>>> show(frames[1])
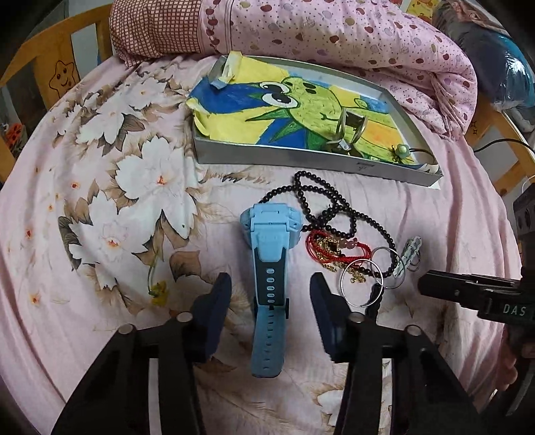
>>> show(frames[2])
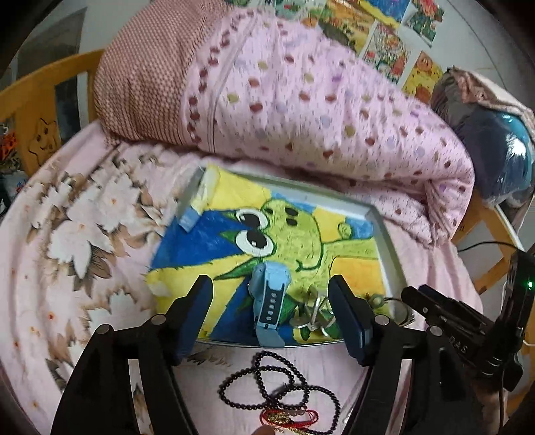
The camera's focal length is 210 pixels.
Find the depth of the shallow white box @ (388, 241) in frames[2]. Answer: The depth is 33.7 cm.
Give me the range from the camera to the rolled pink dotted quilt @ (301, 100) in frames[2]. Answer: Roughly 27.2 cm.
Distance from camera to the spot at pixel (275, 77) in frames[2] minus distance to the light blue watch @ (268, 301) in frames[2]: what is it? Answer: Around 8.0 cm, I think.
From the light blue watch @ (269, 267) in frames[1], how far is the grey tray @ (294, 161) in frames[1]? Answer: About 12.4 cm.
